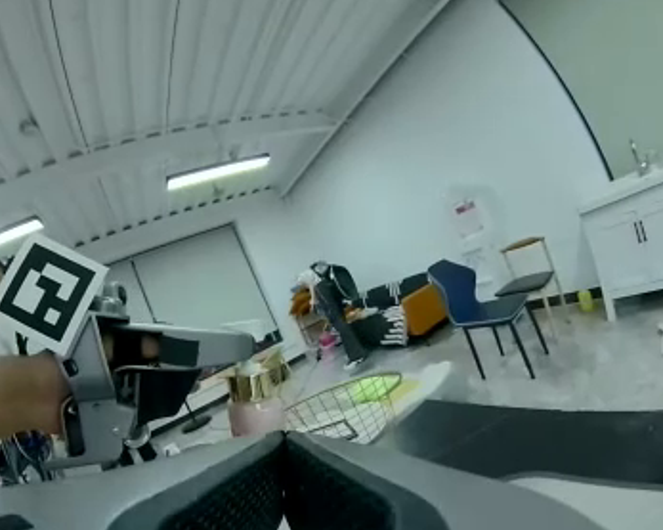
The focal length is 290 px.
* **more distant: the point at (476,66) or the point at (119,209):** point at (119,209)
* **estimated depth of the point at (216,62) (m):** 1.98
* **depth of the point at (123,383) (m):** 0.18
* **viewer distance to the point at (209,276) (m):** 4.21
